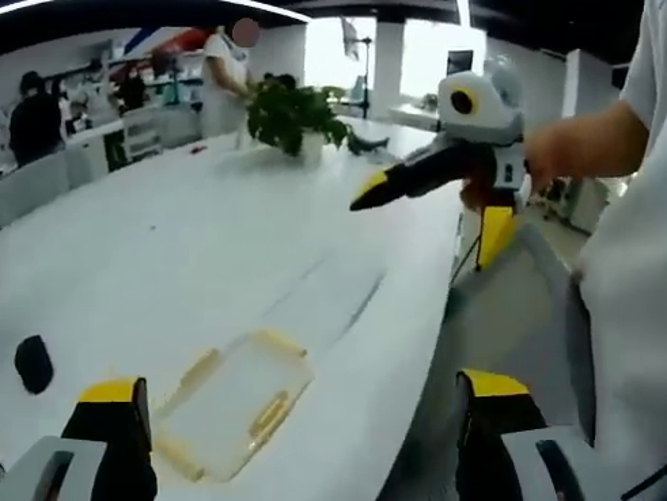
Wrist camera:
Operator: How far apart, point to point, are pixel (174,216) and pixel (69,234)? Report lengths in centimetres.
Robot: Around 30.3 centimetres
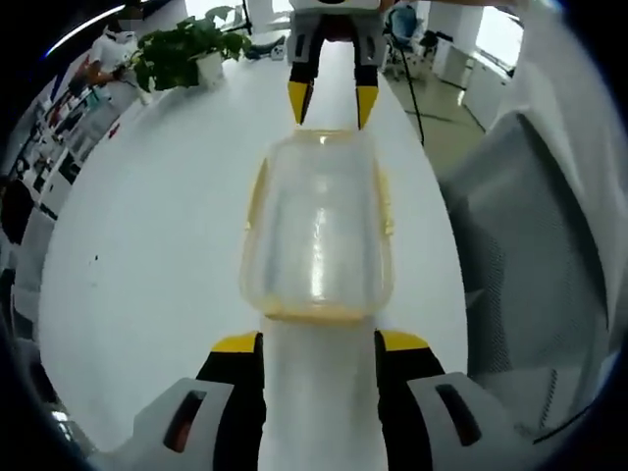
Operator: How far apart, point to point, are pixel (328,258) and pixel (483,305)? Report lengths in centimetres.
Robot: Around 20.9 centimetres
